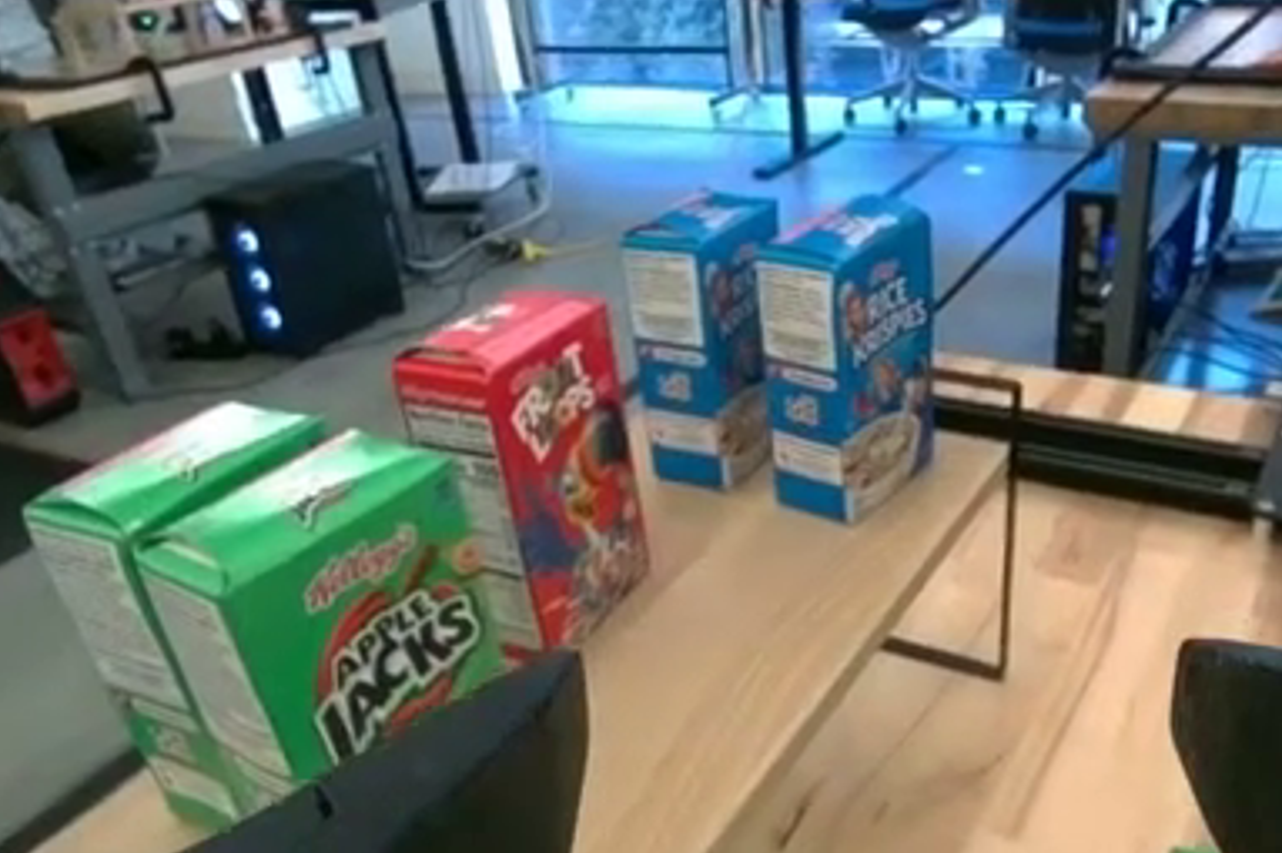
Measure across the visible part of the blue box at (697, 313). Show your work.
Physical size ~ 13.3 cm
Edge pixels: (690, 482), (703, 191)
Apparent size = sqrt((703 - 690)**2 + (482 - 191)**2) = 291 px
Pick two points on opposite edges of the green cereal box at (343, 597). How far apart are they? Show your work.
Physical size ~ 8.1 cm
Edge pixels: (190, 681), (470, 530)
Apparent size = sqrt((470 - 190)**2 + (681 - 530)**2) = 318 px
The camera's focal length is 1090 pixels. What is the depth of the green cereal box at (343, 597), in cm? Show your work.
Distance = focal length * physical size / apparent size = 1090 * 8.1 / 318 = 27.8 cm
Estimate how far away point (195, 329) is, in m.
3.31
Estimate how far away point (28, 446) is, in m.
2.84
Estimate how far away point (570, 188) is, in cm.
423.3
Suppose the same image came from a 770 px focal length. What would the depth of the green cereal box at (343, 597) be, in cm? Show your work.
Distance = focal length * physical size / apparent size = 770 * 8.1 / 318 = 19.6 cm
